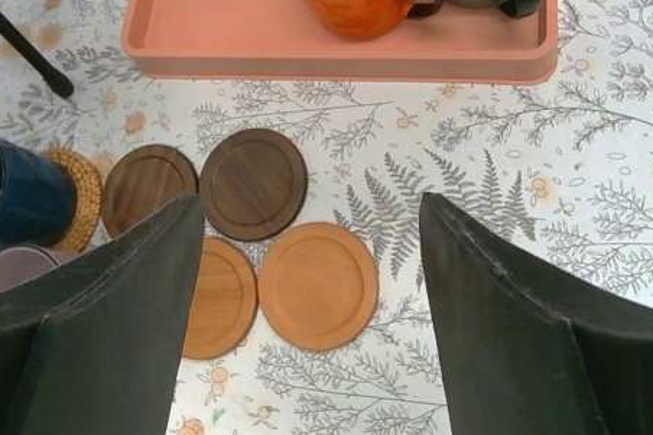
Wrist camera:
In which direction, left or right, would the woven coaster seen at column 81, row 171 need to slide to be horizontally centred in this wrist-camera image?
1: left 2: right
2: right
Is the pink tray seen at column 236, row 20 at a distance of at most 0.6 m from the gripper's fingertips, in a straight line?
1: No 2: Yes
2: Yes
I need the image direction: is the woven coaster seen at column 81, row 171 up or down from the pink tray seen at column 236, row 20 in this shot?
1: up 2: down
2: down
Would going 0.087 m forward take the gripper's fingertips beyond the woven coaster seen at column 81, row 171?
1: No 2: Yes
1: No
